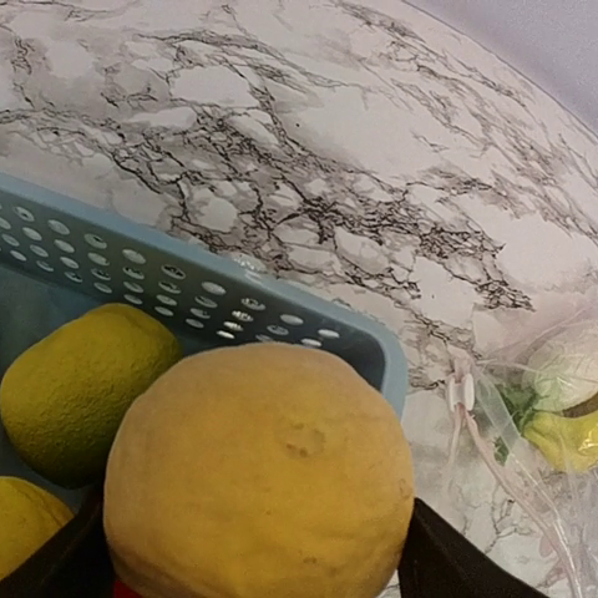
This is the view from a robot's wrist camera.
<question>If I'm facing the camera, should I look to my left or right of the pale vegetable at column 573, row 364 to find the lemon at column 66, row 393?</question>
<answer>right</answer>
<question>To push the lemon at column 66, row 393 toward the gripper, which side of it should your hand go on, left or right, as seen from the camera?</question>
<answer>left</answer>
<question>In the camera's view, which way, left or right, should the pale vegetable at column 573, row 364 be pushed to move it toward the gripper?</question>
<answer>left</answer>
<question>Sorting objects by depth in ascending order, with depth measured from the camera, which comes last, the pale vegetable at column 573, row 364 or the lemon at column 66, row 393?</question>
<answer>the pale vegetable</answer>
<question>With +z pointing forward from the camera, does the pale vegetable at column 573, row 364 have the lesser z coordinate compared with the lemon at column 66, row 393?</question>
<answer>no</answer>
